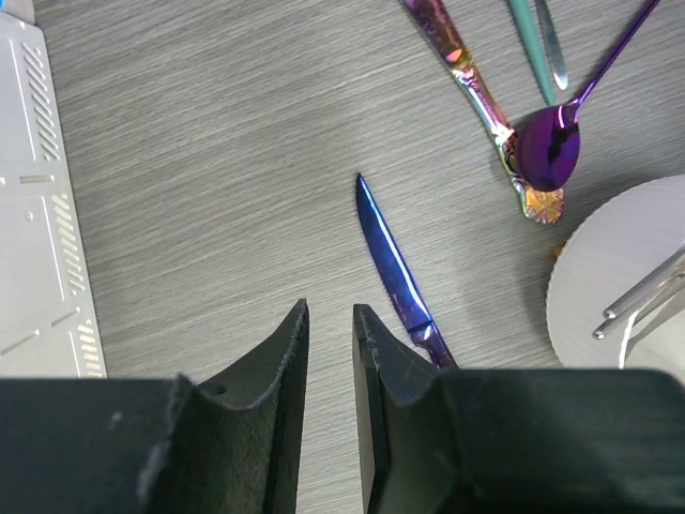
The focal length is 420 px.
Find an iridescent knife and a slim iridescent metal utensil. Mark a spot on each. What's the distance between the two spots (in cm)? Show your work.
Iridescent knife: pixel (396, 275), depth ≈ 26.7 cm
Slim iridescent metal utensil: pixel (543, 208), depth ≈ 25.6 cm
Offset across the image ≈ 9.8 cm
Depth offset = 26.7 - 25.6 = 1.1 cm
Total distance = √(offset across the image² + depth offset²) = √(9.8² + 1.1²) = 9.9 cm
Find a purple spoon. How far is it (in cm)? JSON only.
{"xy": [548, 149], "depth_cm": 22.9}
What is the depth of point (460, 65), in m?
0.238
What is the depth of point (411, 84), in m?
0.243
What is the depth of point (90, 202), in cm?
25.7
